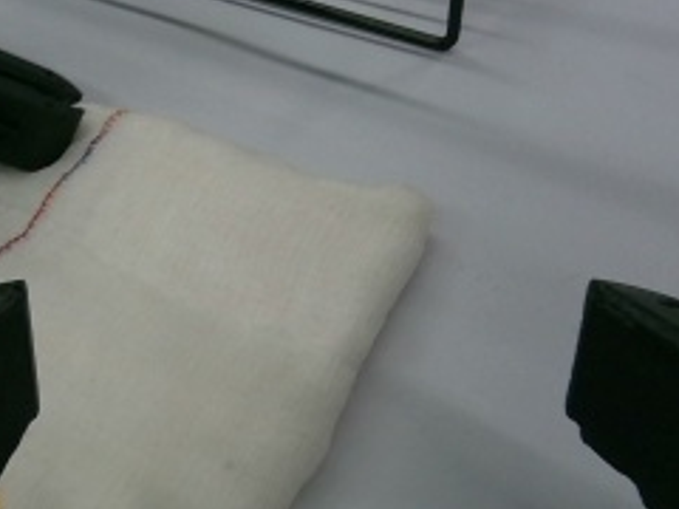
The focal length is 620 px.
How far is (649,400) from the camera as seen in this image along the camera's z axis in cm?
8.4

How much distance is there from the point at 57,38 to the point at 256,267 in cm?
15.5

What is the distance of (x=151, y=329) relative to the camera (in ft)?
0.447

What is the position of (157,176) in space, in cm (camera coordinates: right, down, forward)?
(-5.0, -2.1, 16.2)

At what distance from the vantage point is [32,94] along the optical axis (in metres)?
0.167

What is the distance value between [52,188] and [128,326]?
55mm

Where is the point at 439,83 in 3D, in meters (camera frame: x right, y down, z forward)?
(0.030, -0.053, 0.200)

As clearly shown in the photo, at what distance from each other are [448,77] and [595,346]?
0.422 ft

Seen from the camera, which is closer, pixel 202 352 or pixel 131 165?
pixel 202 352

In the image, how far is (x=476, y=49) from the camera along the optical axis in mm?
208

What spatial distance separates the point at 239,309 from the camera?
138 mm

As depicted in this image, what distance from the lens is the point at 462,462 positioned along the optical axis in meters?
0.134

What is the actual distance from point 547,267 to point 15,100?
14.9 cm

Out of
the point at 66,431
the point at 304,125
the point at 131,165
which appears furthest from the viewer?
the point at 304,125

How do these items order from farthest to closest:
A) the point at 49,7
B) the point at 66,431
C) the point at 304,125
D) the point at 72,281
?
1. the point at 49,7
2. the point at 304,125
3. the point at 72,281
4. the point at 66,431

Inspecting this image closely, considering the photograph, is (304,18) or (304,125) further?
(304,18)

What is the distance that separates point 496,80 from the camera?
0.199 m

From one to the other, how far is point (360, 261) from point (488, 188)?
5.2 centimetres

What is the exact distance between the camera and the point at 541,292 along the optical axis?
0.512 feet

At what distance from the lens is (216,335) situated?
0.442ft

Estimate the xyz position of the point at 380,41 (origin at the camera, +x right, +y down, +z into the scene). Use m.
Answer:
(0.013, -0.072, 0.214)

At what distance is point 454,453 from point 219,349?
5.5cm

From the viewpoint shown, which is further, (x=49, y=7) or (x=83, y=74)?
(x=49, y=7)
